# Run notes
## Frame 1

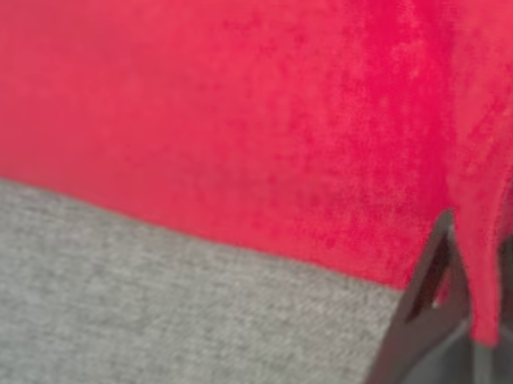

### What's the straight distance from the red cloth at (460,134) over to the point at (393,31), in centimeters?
2.2

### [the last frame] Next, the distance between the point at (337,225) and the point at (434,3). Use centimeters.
3.9

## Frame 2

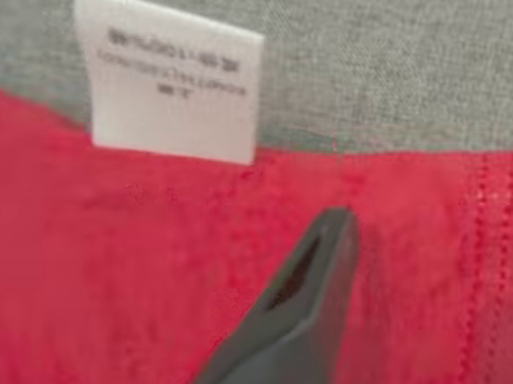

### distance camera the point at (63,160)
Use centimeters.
15.1

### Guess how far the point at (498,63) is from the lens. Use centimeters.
13.2

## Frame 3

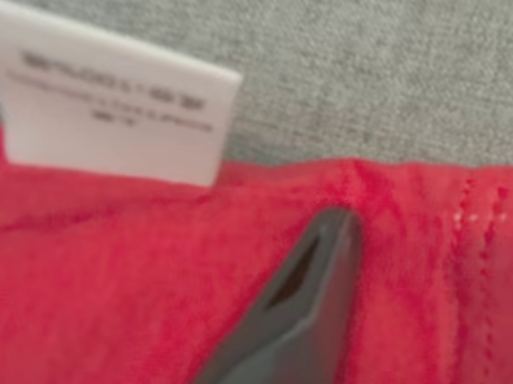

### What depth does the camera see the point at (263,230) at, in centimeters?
10.4

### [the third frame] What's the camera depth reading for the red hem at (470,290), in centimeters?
9.2

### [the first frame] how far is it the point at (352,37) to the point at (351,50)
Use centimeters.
0.2

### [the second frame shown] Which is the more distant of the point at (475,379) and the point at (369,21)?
point at (369,21)

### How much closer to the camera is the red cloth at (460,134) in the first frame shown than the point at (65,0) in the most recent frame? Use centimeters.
2.8

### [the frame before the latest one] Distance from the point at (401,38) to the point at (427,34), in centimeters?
0.6

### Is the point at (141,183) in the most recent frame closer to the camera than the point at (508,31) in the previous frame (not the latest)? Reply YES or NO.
YES

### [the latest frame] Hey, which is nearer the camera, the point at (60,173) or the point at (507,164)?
point at (507,164)

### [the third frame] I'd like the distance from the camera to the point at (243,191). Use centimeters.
10.6

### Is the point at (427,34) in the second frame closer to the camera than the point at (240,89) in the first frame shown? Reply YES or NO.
NO

